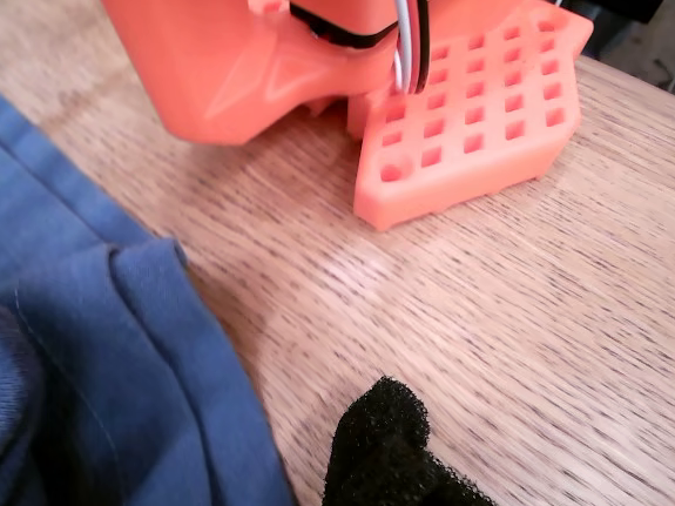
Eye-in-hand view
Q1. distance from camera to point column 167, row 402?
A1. The depth is 8.5 cm.

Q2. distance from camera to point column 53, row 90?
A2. The depth is 13.7 cm.

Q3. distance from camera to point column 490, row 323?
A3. The depth is 9.4 cm.

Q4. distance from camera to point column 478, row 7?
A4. The depth is 10.4 cm.

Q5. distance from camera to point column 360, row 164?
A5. The depth is 9.9 cm.

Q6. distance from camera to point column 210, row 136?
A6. The depth is 8.8 cm.

